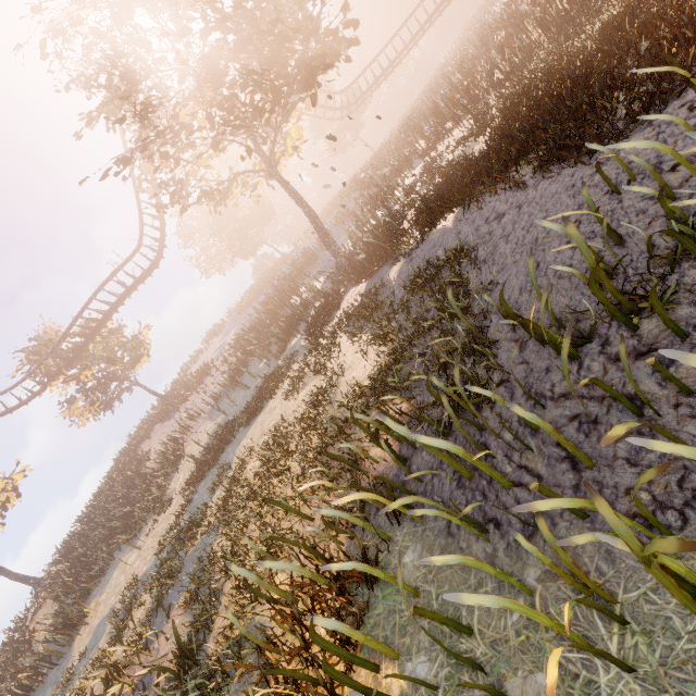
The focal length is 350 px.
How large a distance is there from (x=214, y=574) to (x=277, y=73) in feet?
50.7

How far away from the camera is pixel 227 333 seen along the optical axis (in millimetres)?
41219

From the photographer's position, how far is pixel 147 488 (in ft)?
61.8

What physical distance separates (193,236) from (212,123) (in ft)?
177

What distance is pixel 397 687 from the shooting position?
2.82 metres

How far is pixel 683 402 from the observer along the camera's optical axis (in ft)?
7.82

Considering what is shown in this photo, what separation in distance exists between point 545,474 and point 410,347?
3.69m

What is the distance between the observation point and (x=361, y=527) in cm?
451

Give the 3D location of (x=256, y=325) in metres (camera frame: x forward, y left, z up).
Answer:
(23.06, 6.09, 1.48)

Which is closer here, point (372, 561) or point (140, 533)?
point (372, 561)

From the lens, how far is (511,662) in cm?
229

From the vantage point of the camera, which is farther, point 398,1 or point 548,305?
point 398,1

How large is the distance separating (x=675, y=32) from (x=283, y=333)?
1520cm

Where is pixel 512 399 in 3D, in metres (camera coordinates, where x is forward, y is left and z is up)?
(3.71, -1.76, -0.55)

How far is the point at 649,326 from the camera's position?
293 centimetres

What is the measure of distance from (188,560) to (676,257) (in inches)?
477

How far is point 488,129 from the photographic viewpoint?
1220cm

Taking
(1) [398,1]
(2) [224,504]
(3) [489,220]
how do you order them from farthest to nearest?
1. (1) [398,1]
2. (2) [224,504]
3. (3) [489,220]

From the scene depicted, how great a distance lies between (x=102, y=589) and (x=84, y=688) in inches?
308

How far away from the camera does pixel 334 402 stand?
8.08 metres

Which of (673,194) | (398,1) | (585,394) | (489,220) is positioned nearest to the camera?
(585,394)

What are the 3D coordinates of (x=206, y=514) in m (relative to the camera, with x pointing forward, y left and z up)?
(10.30, 4.20, -4.94)
